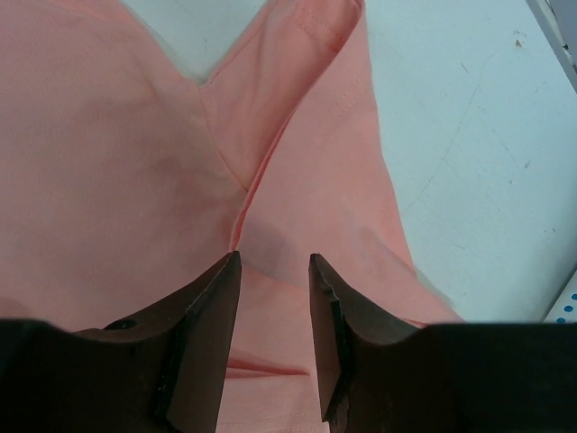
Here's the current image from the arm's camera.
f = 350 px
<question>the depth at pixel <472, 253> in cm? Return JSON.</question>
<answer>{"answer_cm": 24.6}</answer>
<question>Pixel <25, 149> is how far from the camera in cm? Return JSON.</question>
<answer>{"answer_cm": 14.4}</answer>
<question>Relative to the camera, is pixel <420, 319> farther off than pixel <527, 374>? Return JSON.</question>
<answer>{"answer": true}</answer>
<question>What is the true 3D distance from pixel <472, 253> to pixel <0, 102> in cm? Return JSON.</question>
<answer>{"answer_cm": 27.5}</answer>
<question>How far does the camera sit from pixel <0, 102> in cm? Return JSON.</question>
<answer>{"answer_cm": 13.8}</answer>
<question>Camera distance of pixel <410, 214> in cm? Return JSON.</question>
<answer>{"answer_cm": 22.1}</answer>
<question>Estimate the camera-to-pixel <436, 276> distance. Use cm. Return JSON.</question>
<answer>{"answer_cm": 23.7}</answer>
